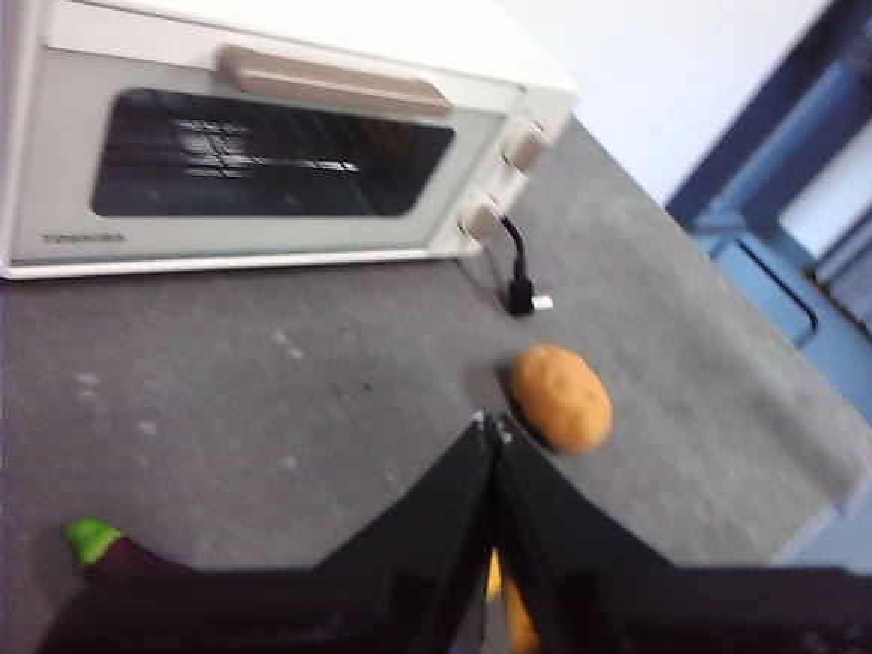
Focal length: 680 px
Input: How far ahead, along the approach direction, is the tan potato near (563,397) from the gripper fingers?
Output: roughly 13.6 inches
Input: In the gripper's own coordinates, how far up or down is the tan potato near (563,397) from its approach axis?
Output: 6.9 inches down
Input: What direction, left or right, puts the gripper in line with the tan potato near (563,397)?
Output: right
